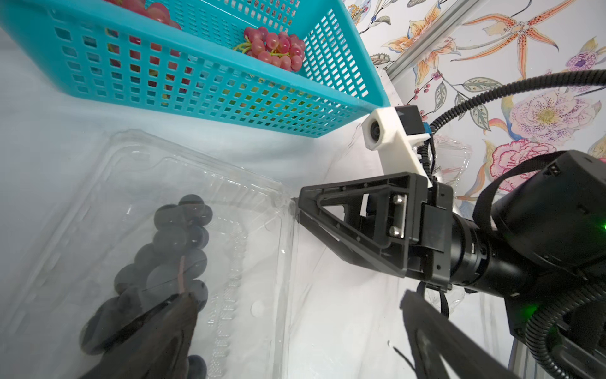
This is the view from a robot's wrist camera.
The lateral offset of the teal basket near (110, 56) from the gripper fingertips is 121 millimetres left.
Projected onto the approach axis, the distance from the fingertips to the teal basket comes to 93 millimetres.
